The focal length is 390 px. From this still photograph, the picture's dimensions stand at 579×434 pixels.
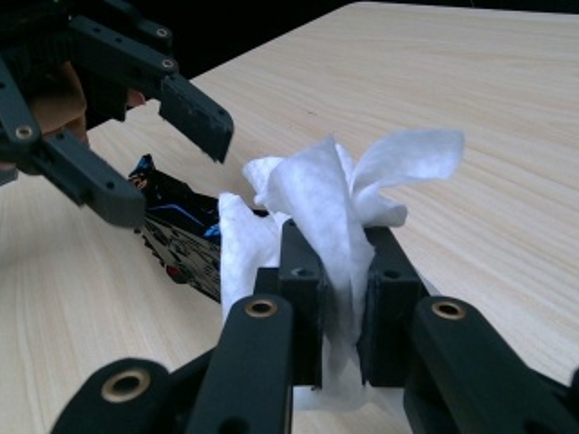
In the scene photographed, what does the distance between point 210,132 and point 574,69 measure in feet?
0.953

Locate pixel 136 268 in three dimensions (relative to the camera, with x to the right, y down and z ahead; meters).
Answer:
(-0.098, 0.033, 0.253)

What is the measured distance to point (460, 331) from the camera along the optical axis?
2.41 inches

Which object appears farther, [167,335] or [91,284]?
[91,284]

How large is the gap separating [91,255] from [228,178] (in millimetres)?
112

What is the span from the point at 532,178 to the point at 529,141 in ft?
0.122

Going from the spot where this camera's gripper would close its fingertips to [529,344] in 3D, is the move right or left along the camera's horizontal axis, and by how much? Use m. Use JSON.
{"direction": "right", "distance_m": 0.086}

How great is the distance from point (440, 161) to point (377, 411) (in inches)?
3.97

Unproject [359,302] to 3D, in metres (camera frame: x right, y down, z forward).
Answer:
(0.015, 0.018, 0.084)

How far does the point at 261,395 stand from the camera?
0.050 meters

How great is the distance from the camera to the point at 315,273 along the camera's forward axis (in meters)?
0.076

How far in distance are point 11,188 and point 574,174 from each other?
469 millimetres

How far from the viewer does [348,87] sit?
0.372m

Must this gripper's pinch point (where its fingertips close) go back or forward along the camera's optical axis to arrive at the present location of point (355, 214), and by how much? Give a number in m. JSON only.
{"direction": "back", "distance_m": 0.023}

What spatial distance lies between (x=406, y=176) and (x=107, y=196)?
10.3 cm

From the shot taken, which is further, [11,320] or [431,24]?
[431,24]

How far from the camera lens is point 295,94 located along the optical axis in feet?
1.278

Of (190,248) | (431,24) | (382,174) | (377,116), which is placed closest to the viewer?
(382,174)

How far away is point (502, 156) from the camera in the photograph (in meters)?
0.245

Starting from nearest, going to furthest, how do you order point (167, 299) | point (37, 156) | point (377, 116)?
point (37, 156)
point (167, 299)
point (377, 116)

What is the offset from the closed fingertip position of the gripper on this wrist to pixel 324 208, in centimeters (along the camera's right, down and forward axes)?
(-0.2, -0.8, -2.2)

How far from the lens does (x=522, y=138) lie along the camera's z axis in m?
0.253

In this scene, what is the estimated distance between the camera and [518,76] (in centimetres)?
31.1

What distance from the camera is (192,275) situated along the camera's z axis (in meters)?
0.210

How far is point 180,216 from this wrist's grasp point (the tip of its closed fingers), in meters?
0.087

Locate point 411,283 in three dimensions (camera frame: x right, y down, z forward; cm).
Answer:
(2.3, 1.2, 7.4)

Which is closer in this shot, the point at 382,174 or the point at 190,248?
the point at 382,174
